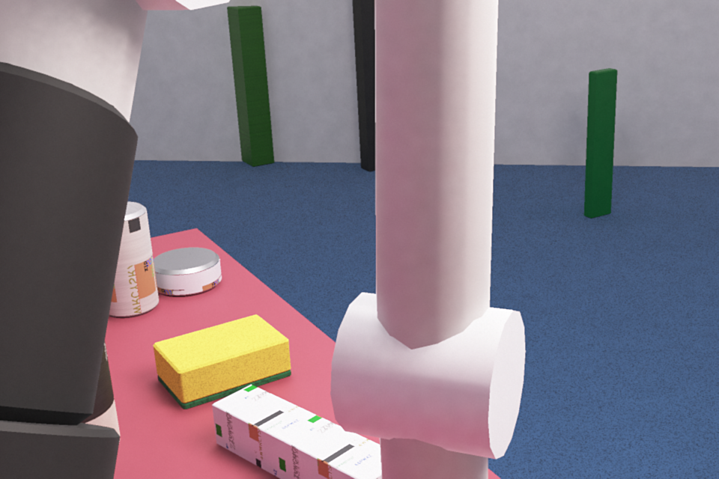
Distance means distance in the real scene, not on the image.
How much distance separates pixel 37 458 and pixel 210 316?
0.877 metres

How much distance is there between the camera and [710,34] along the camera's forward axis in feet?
11.285

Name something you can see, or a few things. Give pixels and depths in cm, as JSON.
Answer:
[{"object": "can", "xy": [187, 272], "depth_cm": 109.9}]

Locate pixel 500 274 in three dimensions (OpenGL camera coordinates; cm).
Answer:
(41.2, -10.2, -269.5)

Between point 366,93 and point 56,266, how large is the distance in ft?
11.556

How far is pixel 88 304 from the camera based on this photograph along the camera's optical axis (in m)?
0.207

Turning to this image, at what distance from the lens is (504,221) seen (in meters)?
3.131

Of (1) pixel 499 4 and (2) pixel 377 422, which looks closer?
(2) pixel 377 422

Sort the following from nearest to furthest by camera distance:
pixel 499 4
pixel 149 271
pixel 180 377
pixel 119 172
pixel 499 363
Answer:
pixel 119 172 → pixel 499 363 → pixel 180 377 → pixel 149 271 → pixel 499 4

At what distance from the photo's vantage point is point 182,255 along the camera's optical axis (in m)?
1.145

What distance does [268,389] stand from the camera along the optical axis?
0.888 meters

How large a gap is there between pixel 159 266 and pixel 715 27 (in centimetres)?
290.8

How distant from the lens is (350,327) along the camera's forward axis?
0.509 metres

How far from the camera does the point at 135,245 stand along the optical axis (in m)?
1.036

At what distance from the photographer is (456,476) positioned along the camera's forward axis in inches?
20.31

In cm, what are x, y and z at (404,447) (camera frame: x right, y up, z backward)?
(2.5, -11.5, -51.4)

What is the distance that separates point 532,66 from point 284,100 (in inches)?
40.79

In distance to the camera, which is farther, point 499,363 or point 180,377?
point 180,377
